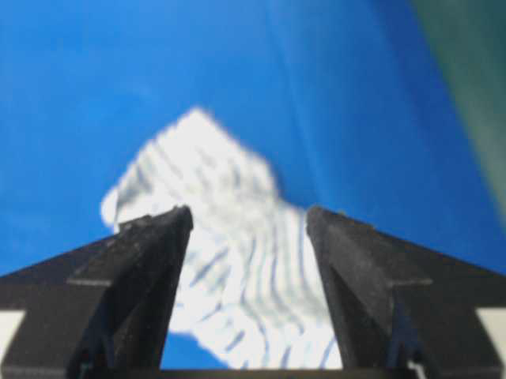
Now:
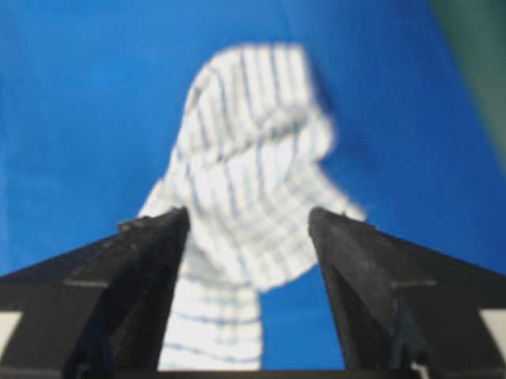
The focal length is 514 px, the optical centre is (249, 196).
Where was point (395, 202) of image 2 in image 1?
hidden
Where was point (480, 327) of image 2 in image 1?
on the gripper
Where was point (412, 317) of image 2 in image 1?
on the gripper
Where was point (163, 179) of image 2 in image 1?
hidden
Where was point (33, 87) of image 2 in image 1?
[21, 121]
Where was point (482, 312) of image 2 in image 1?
on the gripper
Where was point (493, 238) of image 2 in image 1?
hidden
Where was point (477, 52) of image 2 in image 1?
[472, 86]
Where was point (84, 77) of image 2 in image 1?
[74, 111]
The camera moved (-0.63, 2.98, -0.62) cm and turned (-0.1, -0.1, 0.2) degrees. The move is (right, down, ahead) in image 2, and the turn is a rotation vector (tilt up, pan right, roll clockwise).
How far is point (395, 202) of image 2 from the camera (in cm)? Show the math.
Match in image 1: hidden, so can't triangulate
Estimated depth ≈ 41.2 cm
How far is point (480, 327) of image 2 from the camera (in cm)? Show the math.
Match in image 1: it moves with the camera, so can't triangulate
Estimated depth ≈ 7.8 cm
